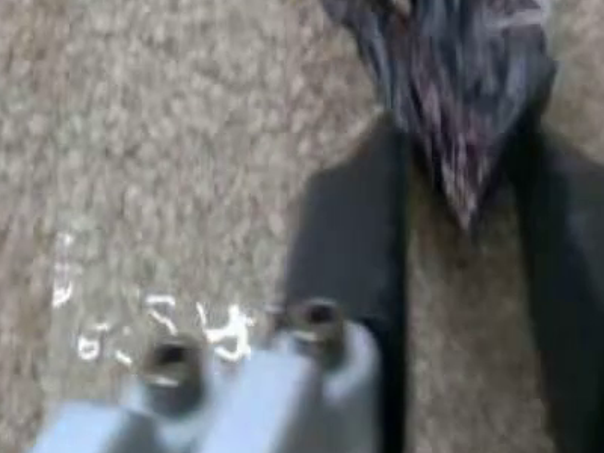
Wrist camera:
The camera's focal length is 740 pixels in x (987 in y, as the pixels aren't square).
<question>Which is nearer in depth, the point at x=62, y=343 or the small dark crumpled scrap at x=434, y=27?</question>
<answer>the small dark crumpled scrap at x=434, y=27</answer>
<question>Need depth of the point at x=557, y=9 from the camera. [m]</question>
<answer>0.130 m</answer>
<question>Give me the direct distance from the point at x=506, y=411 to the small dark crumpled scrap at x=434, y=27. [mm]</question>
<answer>49 mm</answer>
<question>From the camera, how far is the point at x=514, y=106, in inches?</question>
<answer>4.2 in</answer>
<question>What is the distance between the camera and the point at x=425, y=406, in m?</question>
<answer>0.122 m</answer>
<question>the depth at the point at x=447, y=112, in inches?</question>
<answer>4.3 in</answer>
